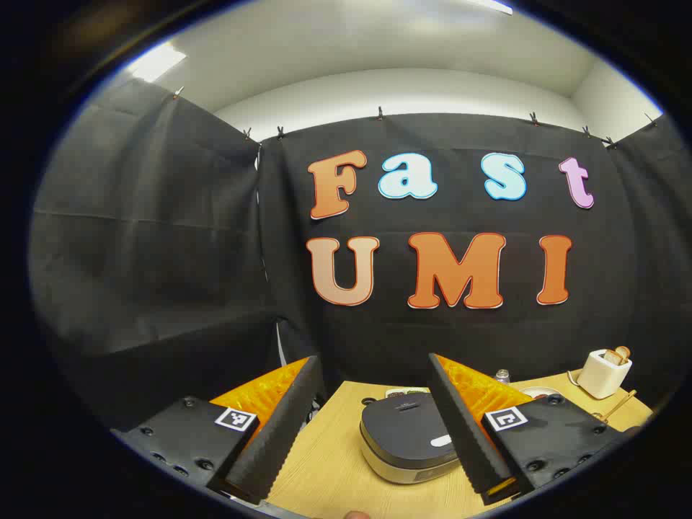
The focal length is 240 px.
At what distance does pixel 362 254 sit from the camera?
2.809 feet

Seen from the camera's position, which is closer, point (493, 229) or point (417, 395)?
point (417, 395)

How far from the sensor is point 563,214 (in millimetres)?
575

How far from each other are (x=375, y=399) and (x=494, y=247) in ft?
2.431

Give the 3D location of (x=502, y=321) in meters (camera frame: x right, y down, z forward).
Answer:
(0.556, 0.258, 0.663)

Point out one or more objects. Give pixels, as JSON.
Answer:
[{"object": "closed dark-lidded rice cooker", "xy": [409, 439]}]

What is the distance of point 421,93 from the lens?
31.70 inches

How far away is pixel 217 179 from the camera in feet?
2.571

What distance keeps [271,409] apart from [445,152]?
96.4 centimetres

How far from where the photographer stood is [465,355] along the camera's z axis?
707 mm

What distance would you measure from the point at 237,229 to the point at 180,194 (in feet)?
1.051

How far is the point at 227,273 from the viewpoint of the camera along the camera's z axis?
2.646ft

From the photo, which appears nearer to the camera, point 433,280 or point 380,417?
point 380,417

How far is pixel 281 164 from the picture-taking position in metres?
1.012

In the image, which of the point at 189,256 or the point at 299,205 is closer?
the point at 189,256

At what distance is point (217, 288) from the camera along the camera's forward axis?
74.4 cm

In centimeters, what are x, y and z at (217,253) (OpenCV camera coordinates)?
(-48.7, -2.7, 77.3)

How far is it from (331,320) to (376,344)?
21.6 cm
